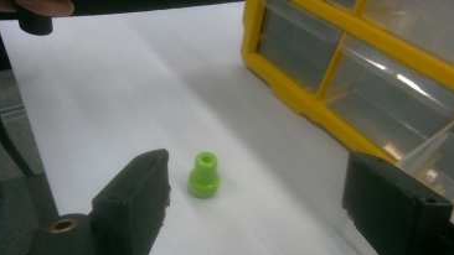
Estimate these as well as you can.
How wide does the small bright-green plastic bushing at 204,181 measure in millimeters? Leave out the unit.
22
